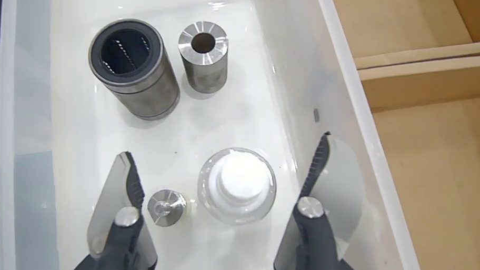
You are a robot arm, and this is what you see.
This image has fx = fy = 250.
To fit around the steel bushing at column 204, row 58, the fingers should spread 3 centimeters.
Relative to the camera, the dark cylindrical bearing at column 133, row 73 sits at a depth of 16 centimeters.
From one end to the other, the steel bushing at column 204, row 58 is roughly 6 centimeters.
